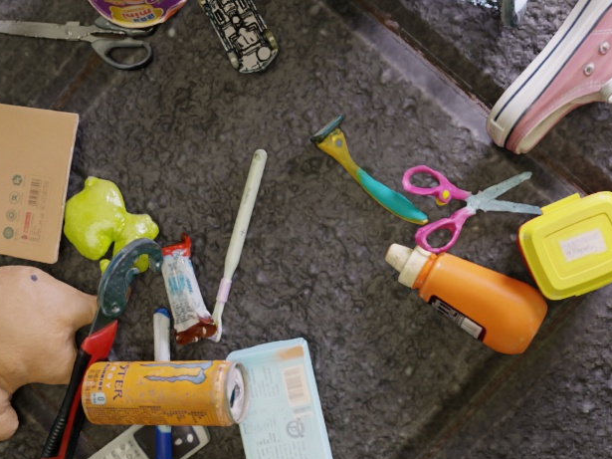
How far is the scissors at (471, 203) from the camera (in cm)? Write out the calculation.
Opposite edges: (402, 176), (531, 176)
Real size across the line of sight ~ 11.8 cm
Apparent size = 531 - 402 = 129 px
Focal length ~ 910 px
Distance = focal length * real size / apparent size = 910 * 11.8 / 129 = 83.2 cm
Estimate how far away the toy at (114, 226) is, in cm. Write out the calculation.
Opposite edges: (87, 178), (153, 239)
Real size across the line of sight ~ 8.7 cm
Apparent size = sqrt((153 - 87)**2 + (239 - 178)**2) = 90 px
Distance = focal length * real size / apparent size = 910 * 8.7 / 90 = 88.0 cm
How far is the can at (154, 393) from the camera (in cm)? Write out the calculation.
Opposite edges: (81, 393), (246, 393)
Real size across the line of sight ~ 15.0 cm
Apparent size = 246 - 81 = 165 px
Distance = focal length * real size / apparent size = 910 * 15.0 / 165 = 82.7 cm
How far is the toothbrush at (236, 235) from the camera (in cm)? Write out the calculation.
Opposite edges: (261, 149), (211, 341)
Real size across the line of sight ~ 19.0 cm
Apparent size = sqrt((261 - 211)**2 + (341 - 149)**2) = 198 px
Distance = focal length * real size / apparent size = 910 * 19.0 / 198 = 87.3 cm
